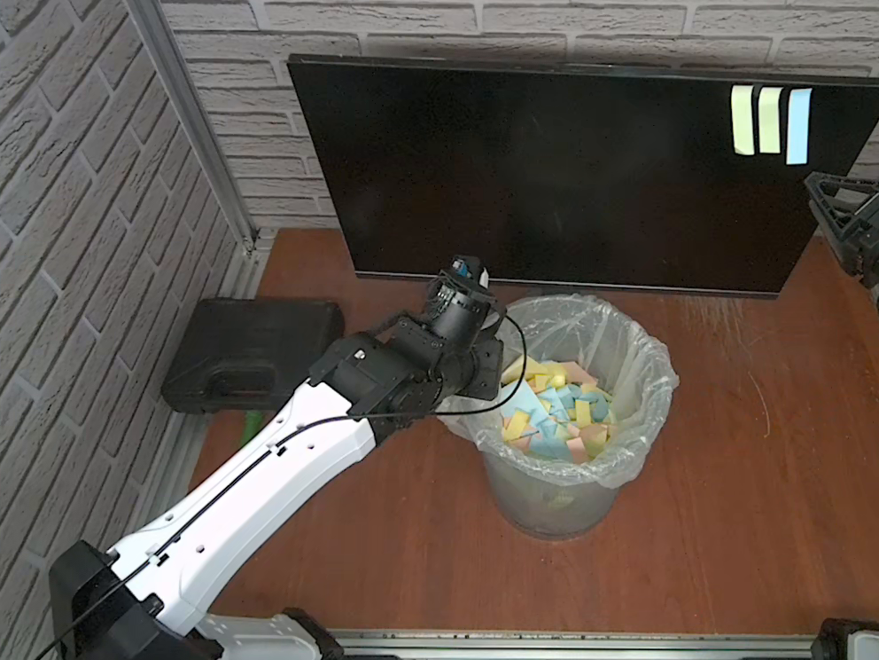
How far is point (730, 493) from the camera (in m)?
0.920
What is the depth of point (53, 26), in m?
0.746
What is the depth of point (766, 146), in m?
0.641
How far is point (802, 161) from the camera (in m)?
0.659
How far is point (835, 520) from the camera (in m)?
0.896
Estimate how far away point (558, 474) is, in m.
0.645
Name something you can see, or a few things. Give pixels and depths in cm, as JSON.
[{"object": "clear plastic bin liner", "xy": [581, 399], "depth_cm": 90.1}, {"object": "yellow-green sticky note", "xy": [768, 100], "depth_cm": 65.1}, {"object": "blue sticky note", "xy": [799, 98], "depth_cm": 64.7}, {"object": "grey waste bin", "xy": [555, 506], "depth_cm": 77.1}, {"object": "green sticky note", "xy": [741, 96], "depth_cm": 64.7}, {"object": "black plastic tool case", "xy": [226, 362], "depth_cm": 96.0}]
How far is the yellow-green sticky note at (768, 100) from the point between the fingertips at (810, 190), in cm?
10.0
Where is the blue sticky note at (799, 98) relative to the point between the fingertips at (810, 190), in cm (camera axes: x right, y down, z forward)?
-1.1, -9.2, 0.0
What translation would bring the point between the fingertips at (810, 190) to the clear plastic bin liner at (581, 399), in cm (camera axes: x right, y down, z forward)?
-20.6, 25.1, 25.4
